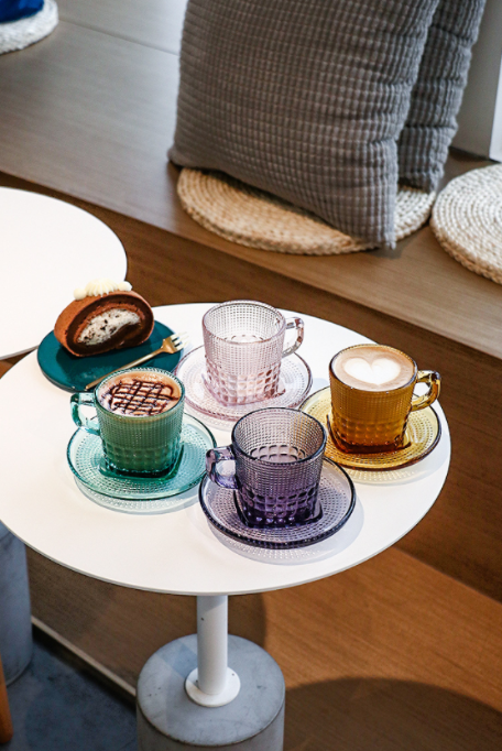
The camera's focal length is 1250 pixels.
| the round woven mat seen at (x=281, y=216) range from camera | 2.1 m. |
